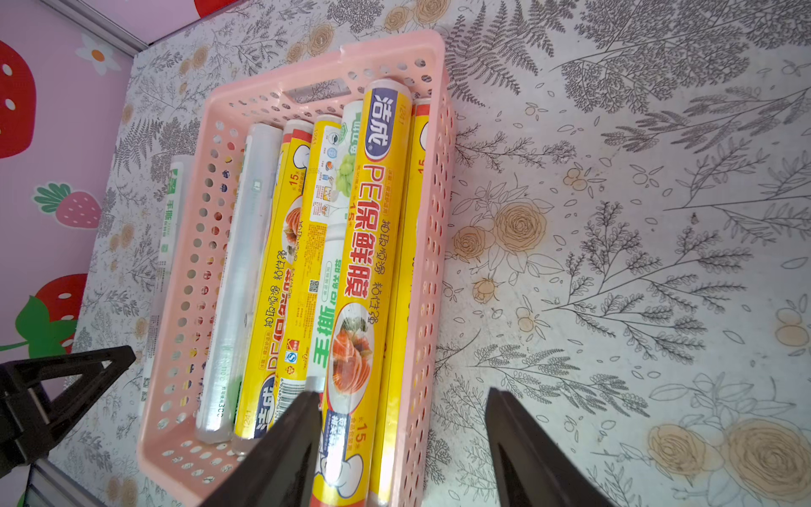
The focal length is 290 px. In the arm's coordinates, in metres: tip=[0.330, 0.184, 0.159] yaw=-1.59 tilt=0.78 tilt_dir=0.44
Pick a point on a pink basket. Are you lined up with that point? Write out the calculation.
Pink basket: at (187, 465)
Where the gripper would land if it went straight down: (476, 357)
Error right in the image: about -0.245 m
Error up in the image: about -0.094 m
Image right, in the arm's axes = (cos(yaw), sin(yaw)) = (cos(-1.59), sin(-1.59)) = (-0.019, -1.000)
Image up, in the arm's axes = (-sin(yaw), cos(yaw)) = (1.000, -0.019)
Move = error right * image right + error up * image up = -0.245 * (-0.019, -1.000) + (-0.094) * (1.000, -0.019) = (-0.089, 0.247) m
Target = tip + move = (0.330, 0.184) + (-0.089, 0.247) = (0.241, 0.431) m
Length of the move = sqrt((-0.089)^2 + 0.247^2) = 0.263 m
Lined up (within 0.02 m)? 0.263 >= 0.02, so no
